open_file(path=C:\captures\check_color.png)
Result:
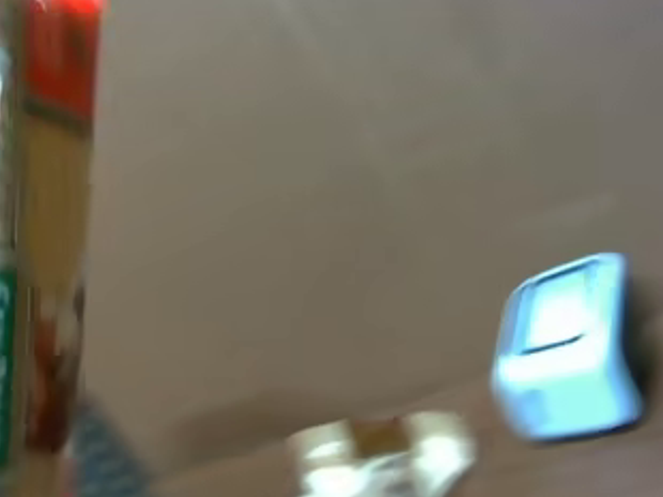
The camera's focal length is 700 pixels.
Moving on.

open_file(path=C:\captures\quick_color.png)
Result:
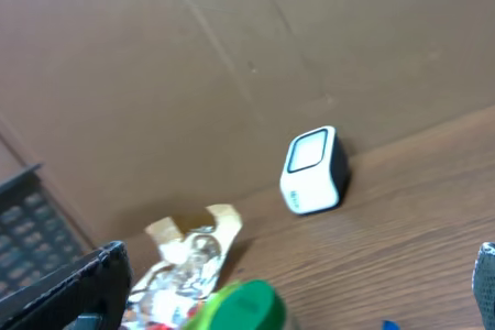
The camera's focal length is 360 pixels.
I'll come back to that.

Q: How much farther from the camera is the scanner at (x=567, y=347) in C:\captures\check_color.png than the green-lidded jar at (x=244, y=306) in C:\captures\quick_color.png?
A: 192mm
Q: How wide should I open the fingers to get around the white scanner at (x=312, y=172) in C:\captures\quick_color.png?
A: About 120mm
